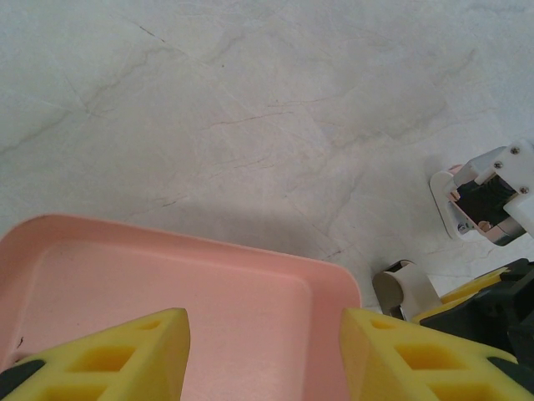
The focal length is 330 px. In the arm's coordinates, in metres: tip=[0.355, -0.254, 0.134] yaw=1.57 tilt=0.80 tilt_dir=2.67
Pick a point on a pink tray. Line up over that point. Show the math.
Pink tray: pixel (78, 276)
Spot straight below the gripper: (183, 304)
Gap right in the image ≈ -0.056 m
Gap up in the image ≈ 0.016 m
Image right, in the arm's axes = (cos(yaw), sin(yaw)) = (cos(1.57), sin(1.57)) = (0.001, 1.000)
Image up, in the arm's axes = (-sin(yaw), cos(yaw)) = (-1.000, 0.001)
Move = gap right · image right + gap up · image up = -0.056 · (0.001, 1.000) + 0.016 · (-1.000, 0.001) = (-0.016, -0.056) m
New position = tip + move = (0.355, -0.254) + (-0.016, -0.056) = (0.339, -0.310) m
Distance to move = √((-0.016)² + (-0.056)²) = 0.058 m
Lined up before moving (within 0.02 m)? 0.058 ≥ 0.02, so no
